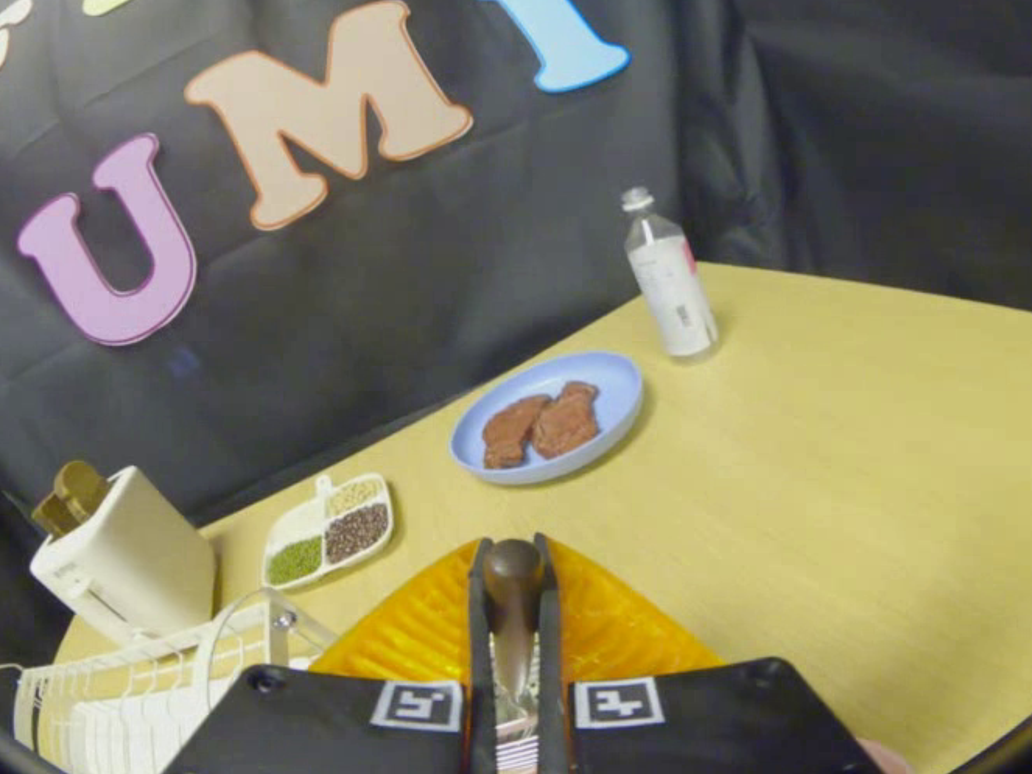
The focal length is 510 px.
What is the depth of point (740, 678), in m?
0.063
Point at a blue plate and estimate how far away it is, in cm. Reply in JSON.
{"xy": [601, 369], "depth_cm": 55.8}
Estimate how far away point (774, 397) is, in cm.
39.4
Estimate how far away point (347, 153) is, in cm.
70.3
